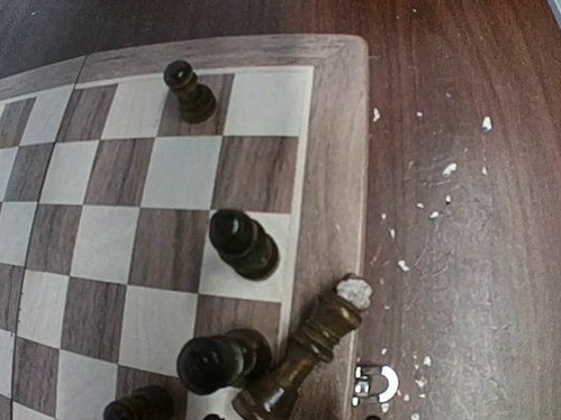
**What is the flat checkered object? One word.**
Chessboard

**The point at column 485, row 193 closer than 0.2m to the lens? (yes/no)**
Yes.

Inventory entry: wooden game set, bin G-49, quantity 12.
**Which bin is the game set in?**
Bin G-49

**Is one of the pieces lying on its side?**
Yes, one piece is lying on its side.

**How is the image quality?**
Slightly soft and grainy

